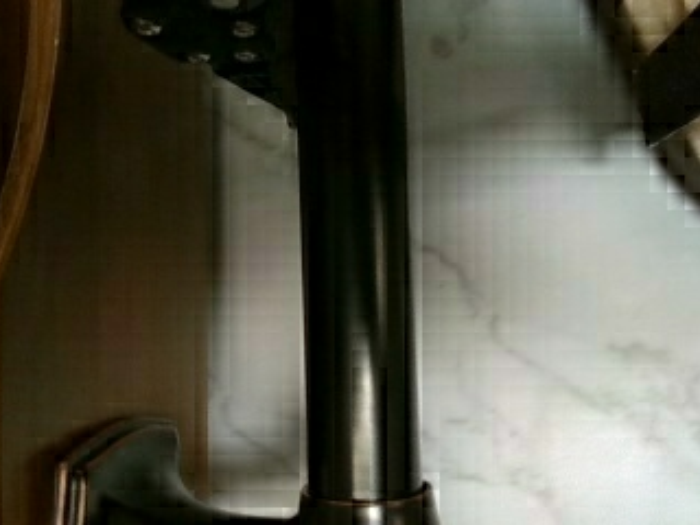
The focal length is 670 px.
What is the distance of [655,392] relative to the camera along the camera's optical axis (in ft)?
0.63

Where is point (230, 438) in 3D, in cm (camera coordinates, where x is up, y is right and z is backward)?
(-5.5, -3.7, -21.0)

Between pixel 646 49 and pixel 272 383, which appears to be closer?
pixel 646 49

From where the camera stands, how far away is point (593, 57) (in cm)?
20.2

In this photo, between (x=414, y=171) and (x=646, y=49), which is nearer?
(x=646, y=49)

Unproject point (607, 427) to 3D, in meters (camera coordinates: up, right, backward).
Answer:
(-0.047, 0.073, -0.194)

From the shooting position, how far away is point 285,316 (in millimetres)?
210

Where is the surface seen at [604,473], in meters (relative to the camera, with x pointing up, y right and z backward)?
(-0.060, 0.072, -0.194)

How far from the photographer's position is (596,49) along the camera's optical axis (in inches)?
7.96

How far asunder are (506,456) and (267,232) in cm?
9.8

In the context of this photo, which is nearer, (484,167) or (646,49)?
(646,49)

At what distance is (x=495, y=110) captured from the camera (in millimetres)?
205

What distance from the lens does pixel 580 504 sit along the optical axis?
0.19 metres

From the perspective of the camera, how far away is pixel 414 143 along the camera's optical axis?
208mm

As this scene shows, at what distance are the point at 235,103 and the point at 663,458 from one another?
0.17 m

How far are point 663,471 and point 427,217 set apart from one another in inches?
3.83

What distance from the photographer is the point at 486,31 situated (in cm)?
20.7

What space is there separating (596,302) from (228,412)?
0.12 metres

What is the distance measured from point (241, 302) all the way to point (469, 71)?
10.1cm

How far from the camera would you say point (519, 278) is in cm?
20.1

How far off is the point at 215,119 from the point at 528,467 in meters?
0.14
